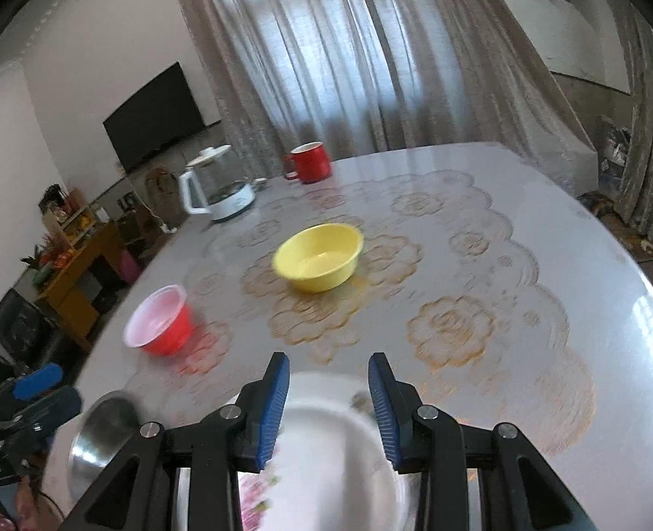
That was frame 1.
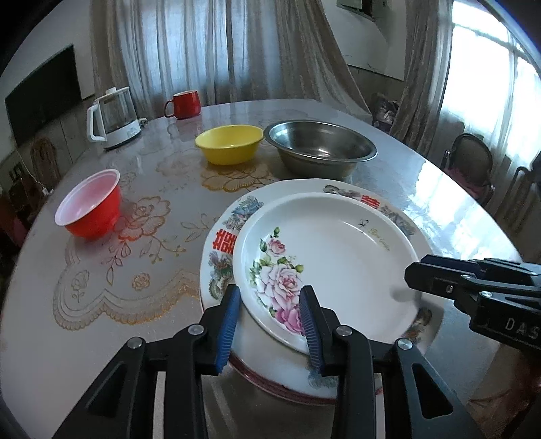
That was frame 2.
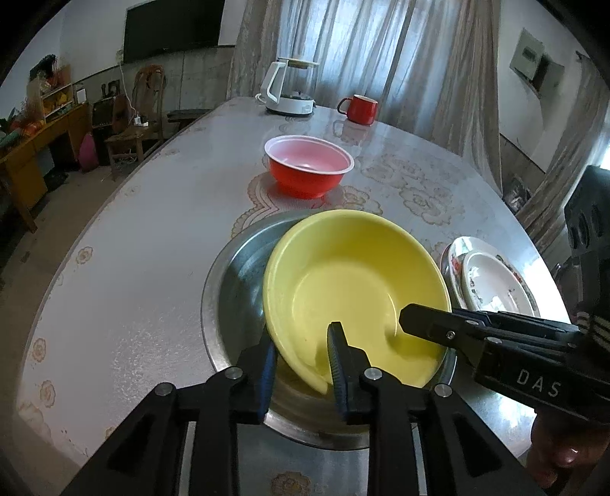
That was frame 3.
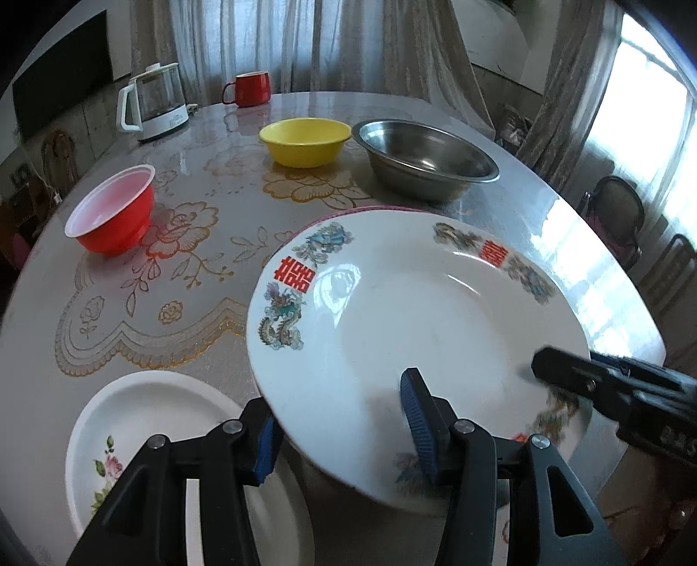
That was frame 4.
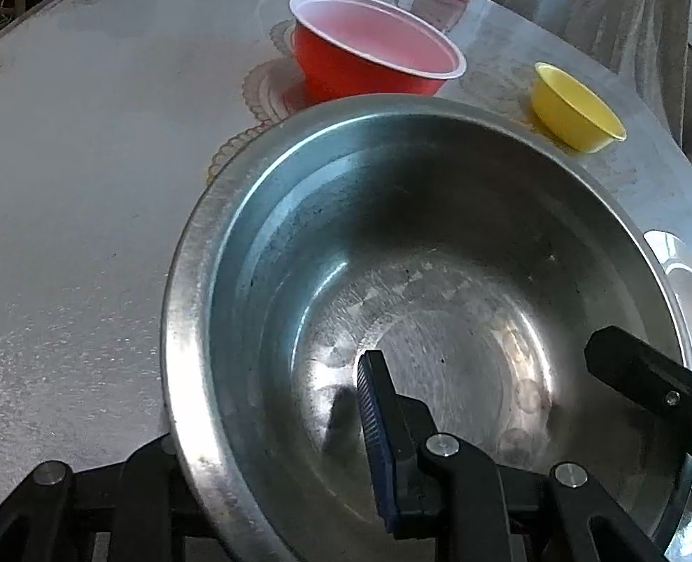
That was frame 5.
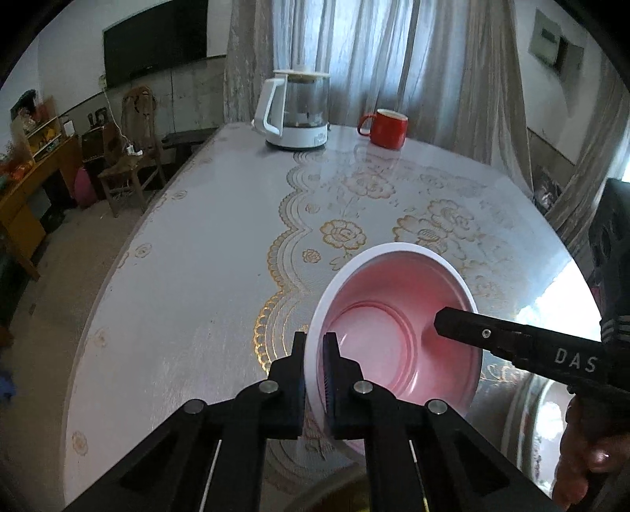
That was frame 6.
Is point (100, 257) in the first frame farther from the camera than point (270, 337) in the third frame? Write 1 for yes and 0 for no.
1

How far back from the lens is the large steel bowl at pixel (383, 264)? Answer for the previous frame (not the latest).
0.5 ft

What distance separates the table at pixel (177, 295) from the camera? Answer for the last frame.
0.7 ft

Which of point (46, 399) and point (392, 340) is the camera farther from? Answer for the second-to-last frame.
point (392, 340)

